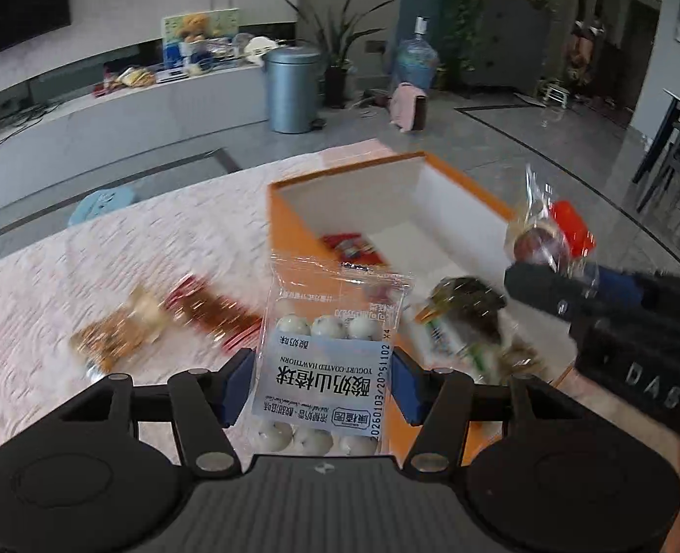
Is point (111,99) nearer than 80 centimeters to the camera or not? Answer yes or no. No
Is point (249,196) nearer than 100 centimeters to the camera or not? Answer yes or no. Yes
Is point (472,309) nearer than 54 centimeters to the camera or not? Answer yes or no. Yes
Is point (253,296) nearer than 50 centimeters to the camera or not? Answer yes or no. Yes
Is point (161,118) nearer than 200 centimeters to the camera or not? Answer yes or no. Yes
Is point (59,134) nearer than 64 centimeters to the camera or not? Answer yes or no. No
